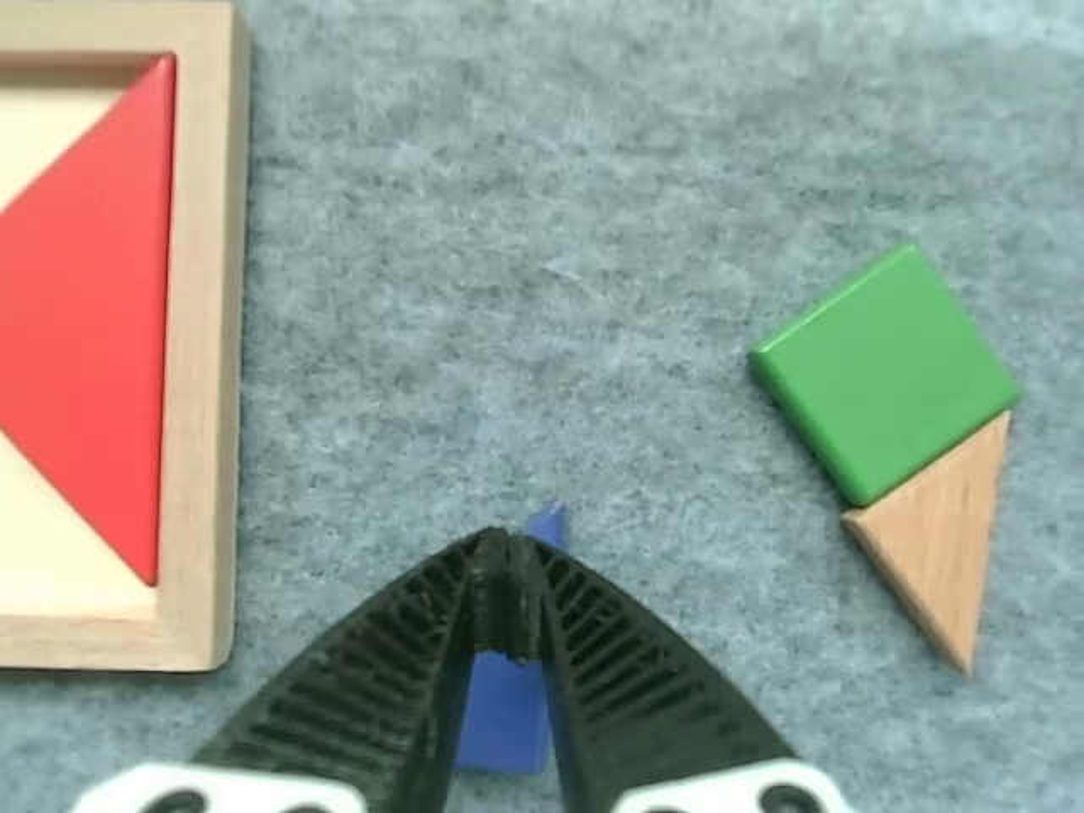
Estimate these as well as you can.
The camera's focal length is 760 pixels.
To slide the red triangle near (85, 236) toward the green square block near (886, 376), which way do I push it, left or right, from the camera's view? Format: JSON
Answer: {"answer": "right"}
For an arm entering from the left edge of the camera's view, which of the bare wooden triangle near (923, 534) or the red triangle near (85, 236) is first in line? Format: JSON
Answer: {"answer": "the red triangle"}
